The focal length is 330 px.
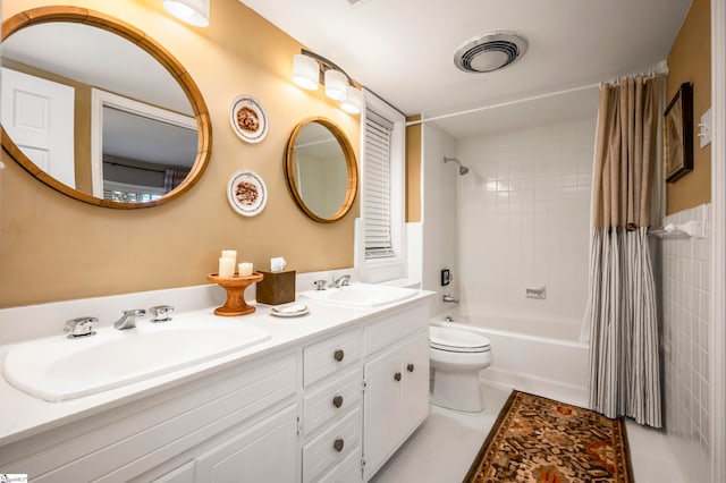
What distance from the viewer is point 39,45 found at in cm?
99

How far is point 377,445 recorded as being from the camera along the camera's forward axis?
147 centimetres

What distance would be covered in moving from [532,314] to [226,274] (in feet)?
9.74

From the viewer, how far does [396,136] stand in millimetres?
2865

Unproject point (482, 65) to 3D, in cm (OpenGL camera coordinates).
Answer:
(73, 108, -201)

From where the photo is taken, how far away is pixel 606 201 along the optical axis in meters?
2.09

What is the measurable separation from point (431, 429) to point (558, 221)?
2.25 metres

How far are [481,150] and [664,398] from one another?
8.21 feet

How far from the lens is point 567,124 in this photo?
306 centimetres

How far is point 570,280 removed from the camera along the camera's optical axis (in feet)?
9.98

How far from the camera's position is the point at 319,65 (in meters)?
1.94

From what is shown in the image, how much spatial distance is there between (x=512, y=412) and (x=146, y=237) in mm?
2321

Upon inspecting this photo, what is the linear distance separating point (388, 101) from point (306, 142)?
1065 mm

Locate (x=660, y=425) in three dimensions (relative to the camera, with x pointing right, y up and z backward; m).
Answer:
(1.75, -1.08, -1.93)

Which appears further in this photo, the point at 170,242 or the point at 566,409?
the point at 566,409

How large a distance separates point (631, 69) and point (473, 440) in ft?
8.23

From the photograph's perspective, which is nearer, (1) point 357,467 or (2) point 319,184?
(1) point 357,467

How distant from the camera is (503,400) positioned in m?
2.33

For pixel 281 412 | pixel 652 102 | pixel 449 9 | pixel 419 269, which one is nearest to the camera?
pixel 281 412

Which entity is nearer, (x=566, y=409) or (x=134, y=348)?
(x=134, y=348)

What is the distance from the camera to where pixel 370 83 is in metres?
2.35

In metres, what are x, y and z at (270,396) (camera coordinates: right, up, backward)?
(-0.28, -0.46, -0.98)

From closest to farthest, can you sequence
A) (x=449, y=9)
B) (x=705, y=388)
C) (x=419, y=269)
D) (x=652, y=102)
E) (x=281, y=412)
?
1. (x=281, y=412)
2. (x=705, y=388)
3. (x=449, y=9)
4. (x=652, y=102)
5. (x=419, y=269)
